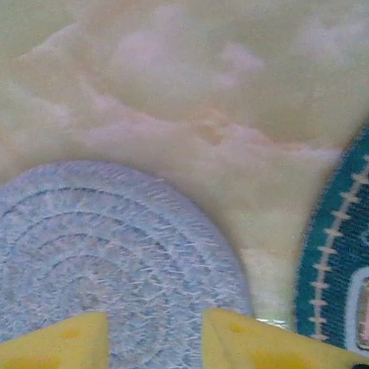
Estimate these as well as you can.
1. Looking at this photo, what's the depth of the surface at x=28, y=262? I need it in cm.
12.9 cm
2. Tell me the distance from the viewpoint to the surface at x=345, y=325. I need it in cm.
11.9 cm
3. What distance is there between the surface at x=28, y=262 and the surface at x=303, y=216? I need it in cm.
9.1 cm
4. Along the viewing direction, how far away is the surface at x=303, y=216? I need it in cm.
11.3 cm
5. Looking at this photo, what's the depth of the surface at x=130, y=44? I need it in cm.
10.6 cm
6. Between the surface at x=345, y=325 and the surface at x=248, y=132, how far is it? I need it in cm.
6.4 cm
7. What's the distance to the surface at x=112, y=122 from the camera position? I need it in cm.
11.4 cm
